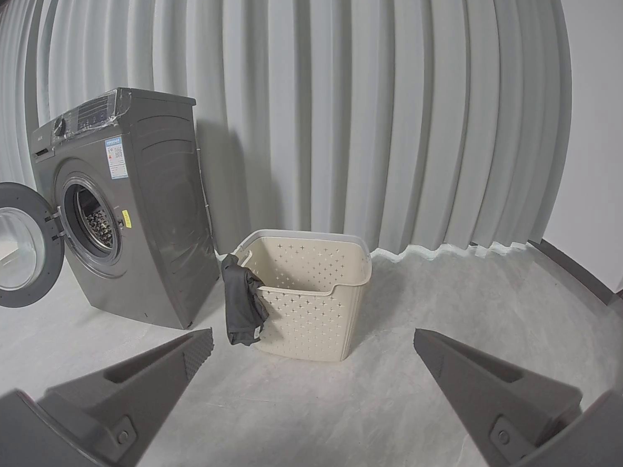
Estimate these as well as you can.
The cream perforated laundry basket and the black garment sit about 17.1 centimeters from each other.
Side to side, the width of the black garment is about 9.2 centimeters.
